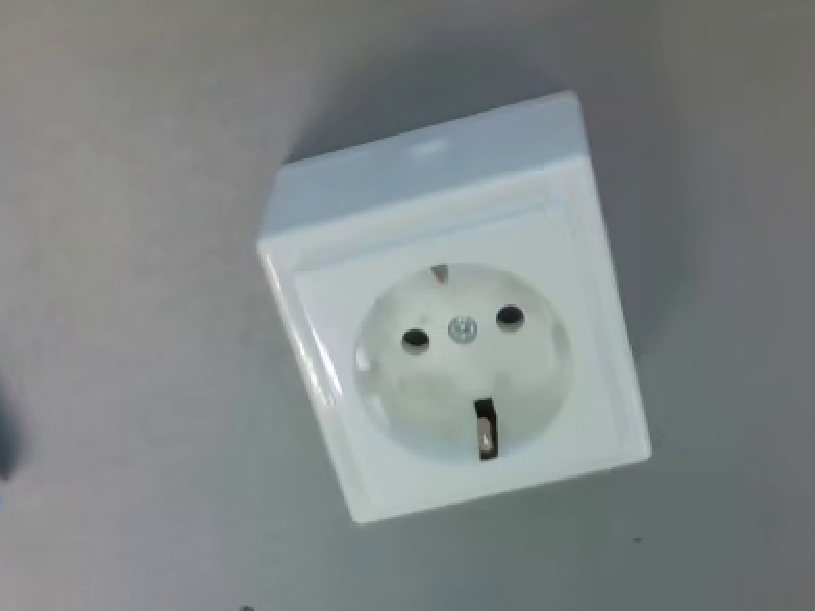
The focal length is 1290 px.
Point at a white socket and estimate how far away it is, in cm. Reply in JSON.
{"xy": [438, 257], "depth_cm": 22.3}
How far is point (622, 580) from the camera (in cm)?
31.5
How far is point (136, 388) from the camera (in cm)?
29.1
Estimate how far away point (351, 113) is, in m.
0.261
